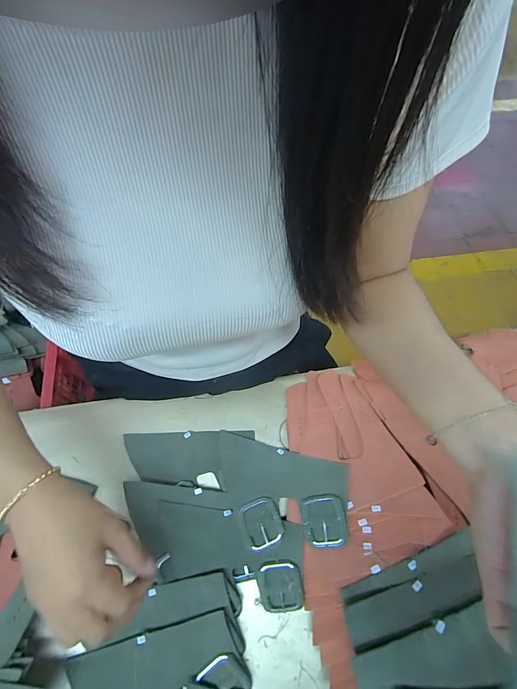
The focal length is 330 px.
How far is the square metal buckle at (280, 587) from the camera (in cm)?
33.1
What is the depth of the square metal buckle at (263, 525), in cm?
34.8
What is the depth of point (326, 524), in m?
0.332
